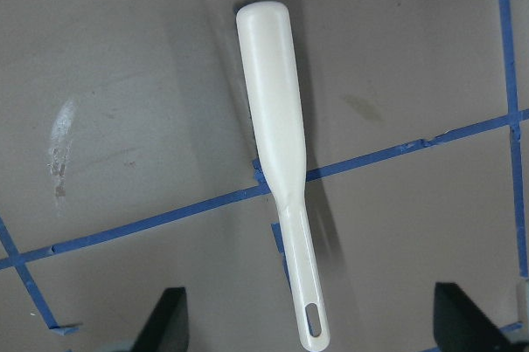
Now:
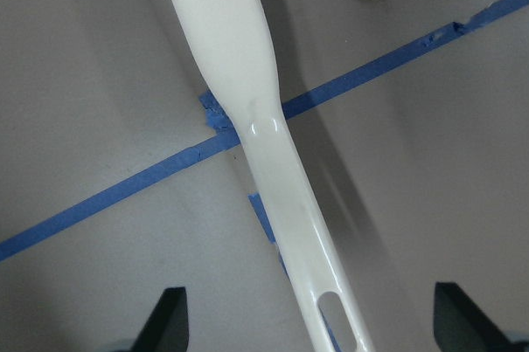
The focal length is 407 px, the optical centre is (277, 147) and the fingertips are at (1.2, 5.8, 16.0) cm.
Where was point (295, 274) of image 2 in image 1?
[295, 289]
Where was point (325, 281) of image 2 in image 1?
[311, 297]
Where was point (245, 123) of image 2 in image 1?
[283, 205]
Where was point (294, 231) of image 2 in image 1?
[300, 268]
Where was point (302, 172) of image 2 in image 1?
[309, 238]
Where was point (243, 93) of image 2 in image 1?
[285, 188]
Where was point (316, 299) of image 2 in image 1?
[304, 305]
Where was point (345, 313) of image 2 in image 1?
[319, 316]
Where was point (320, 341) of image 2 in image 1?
[303, 328]
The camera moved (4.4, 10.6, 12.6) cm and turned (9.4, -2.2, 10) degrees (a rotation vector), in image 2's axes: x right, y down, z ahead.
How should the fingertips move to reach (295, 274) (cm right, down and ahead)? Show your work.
In image 1: (295, 289)
Lens distortion: small
Corrected for the turn = (295, 289) rotated by (-9.4, 2.2, -10) degrees = (345, 362)
Parallax in y = 362 - 274 = 88 px
Pixels from centre = 362 - 147 = 215 px
Depth = (focal length * move down - pixels from centre * move ahead) / parallax = (407 * 10.6 - 215 * 12.6) / 88 = (4314.2 - 2709) / 88 = 1605.2 / 88 = 18.2 cm
Right of the camera = (x - centre x) * depth / focal length = (295 - 277) * 18.2 / 407 = 0.8 cm
Down from the camera = (y - centre y) * depth / focal length = (274 - 147) * 18.2 / 407 = 5.7 cm
From the fingertips = (right, down, depth) - fingertips = (0.8, 5.7, 18.2) - (1.2, 5.8, 16.0) = (-0.4, -0.1, 2.2) cm
Would closing now pinch that exact spot? no
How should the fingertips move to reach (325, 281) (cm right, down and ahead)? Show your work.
In image 1: (311, 297)
Lens distortion: small
Corrected for the turn = (311, 297) rotated by (-9.4, 2.2, -10) degrees = (364, 369)
Parallax in y = 369 - 281 = 88 px
Pixels from centre = 369 - 147 = 222 px
Depth = (focal length * move down - pixels from centre * move ahead) / parallax = (407 * 10.6 - 222 * 12.6) / 88 = (4314.2 - 2797.2) / 88 = 1517 / 88 = 17.2 cm
Right of the camera = (x - centre x) * depth / focal length = (325 - 277) * 17.2 / 407 = 2.0 cm
Down from the camera = (y - centre y) * depth / focal length = (281 - 147) * 17.2 / 407 = 5.7 cm
From the fingertips = (right, down, depth) - fingertips = (2.0, 5.7, 17.2) - (1.2, 5.8, 16.0) = (0.8, -0.1, 1.2) cm
Would closing now pinch that exact spot? maybe
